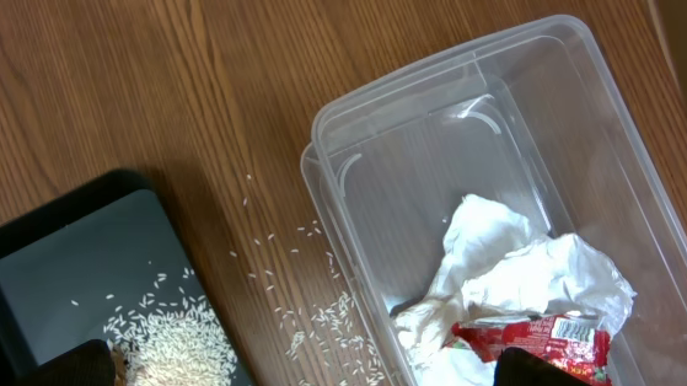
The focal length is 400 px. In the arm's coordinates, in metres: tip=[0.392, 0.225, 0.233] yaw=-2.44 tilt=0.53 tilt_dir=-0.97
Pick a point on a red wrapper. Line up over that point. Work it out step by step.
Red wrapper: pixel (557, 337)
Where the gripper would land: (288, 284)
Error right in the picture ≈ 0.201 m
Error up in the picture ≈ -0.035 m
Picture right, in the arm's axes = (cos(yaw), sin(yaw)) = (cos(-2.44), sin(-2.44)) = (-0.764, -0.645)
Picture up, in the arm's axes = (-sin(yaw), cos(yaw)) = (0.645, -0.764)
Move = error right × picture right + error up × picture up = 0.201 × (-0.764, -0.645) + (-0.035) × (0.645, -0.764) = (-0.176, -0.103) m
Goal = tip + move = (0.392, 0.225) + (-0.176, -0.103) = (0.216, 0.122) m
Distance to move = √((-0.176)² + (-0.103)²) = 0.204 m
Already lined up (within 0.02 m)? 0.204 ≥ 0.02, so no
